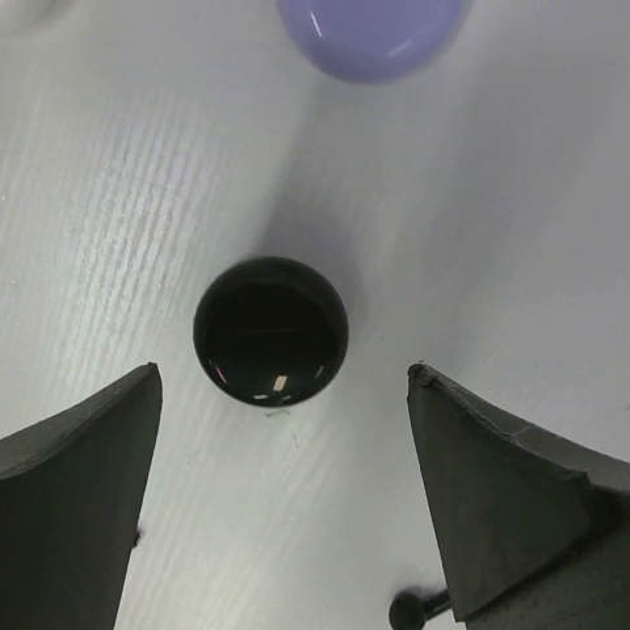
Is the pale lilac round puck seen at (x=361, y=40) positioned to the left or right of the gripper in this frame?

Right.

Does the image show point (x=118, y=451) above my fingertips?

No.

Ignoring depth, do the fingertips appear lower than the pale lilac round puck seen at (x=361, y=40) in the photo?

Yes.

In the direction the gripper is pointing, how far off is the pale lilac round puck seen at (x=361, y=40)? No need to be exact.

6 cm.

